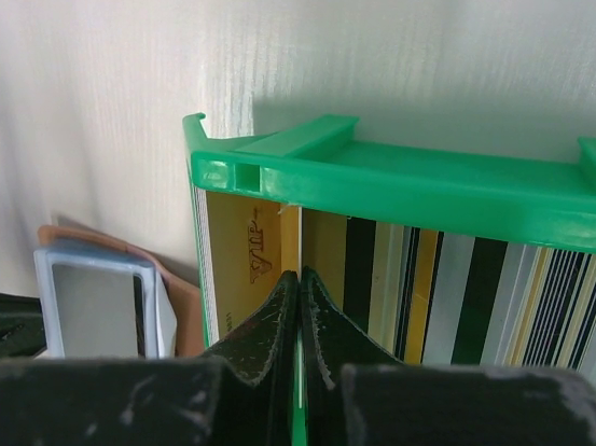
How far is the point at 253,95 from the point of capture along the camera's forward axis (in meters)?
0.183

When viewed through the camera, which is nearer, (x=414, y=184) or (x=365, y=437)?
(x=365, y=437)

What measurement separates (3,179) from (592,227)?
0.319 metres

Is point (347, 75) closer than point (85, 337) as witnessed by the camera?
Yes

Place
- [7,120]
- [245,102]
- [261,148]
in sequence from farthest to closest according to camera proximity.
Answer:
1. [7,120]
2. [245,102]
3. [261,148]

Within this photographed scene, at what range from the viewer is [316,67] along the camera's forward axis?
0.550ft

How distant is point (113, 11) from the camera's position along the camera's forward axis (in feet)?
0.644

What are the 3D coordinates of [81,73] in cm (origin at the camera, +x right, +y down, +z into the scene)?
(-11.1, -7.7, 21.8)

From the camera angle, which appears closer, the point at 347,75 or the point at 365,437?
the point at 365,437

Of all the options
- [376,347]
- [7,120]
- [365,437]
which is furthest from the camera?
[7,120]

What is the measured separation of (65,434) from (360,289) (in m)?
0.145

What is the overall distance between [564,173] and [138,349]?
24.7 cm

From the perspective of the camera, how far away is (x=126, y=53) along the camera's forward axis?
20.2cm

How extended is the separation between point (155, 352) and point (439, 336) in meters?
0.177

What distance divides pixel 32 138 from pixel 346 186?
23.5 centimetres

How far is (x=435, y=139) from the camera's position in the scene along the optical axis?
6.25 inches

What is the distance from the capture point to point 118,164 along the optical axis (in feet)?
0.759

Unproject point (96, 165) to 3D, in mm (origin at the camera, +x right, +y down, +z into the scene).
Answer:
(-112, -32, 238)

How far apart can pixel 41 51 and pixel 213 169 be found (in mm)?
180

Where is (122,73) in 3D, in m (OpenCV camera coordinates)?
(-0.086, -0.073, 0.207)

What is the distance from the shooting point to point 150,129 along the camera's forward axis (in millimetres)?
213

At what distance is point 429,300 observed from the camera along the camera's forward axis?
16.2cm

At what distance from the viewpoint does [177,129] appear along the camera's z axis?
0.206 meters
